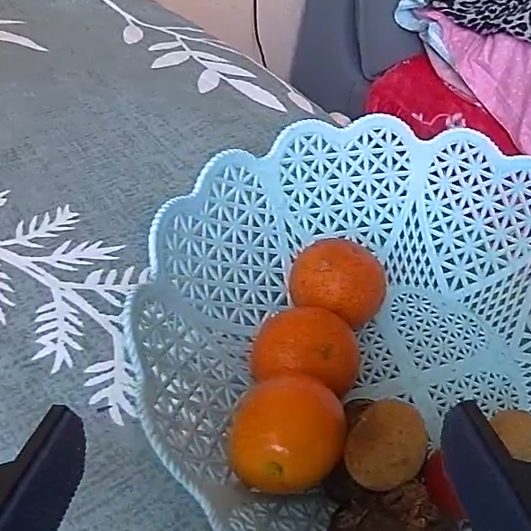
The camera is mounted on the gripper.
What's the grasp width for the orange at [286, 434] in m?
0.034 metres

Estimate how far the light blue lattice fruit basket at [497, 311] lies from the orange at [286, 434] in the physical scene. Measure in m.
0.142 metres

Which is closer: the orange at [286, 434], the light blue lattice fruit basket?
the orange

